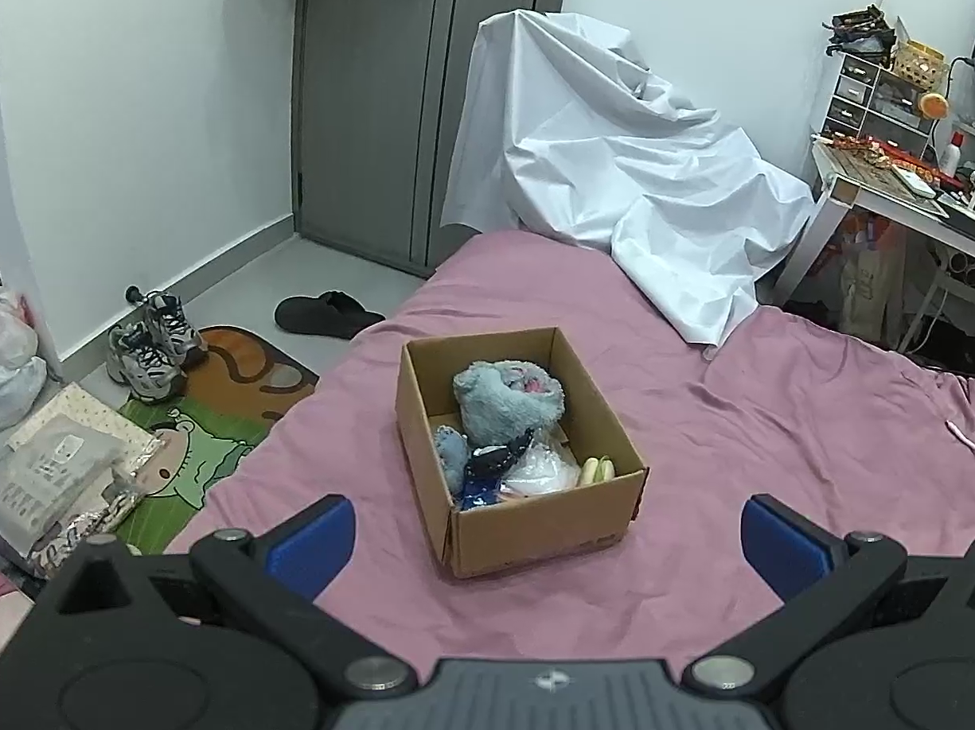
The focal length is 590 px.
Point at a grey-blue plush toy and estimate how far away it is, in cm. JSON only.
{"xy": [505, 399], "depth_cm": 51.7}
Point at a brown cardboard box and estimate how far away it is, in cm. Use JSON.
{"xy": [487, 540], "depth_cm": 41.2}
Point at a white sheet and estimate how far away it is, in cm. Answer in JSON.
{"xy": [576, 145], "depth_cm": 96.2}
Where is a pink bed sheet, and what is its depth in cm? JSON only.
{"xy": [824, 421], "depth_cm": 65.2}
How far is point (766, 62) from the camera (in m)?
1.075
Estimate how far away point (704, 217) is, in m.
0.949
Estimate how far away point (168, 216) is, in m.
1.240
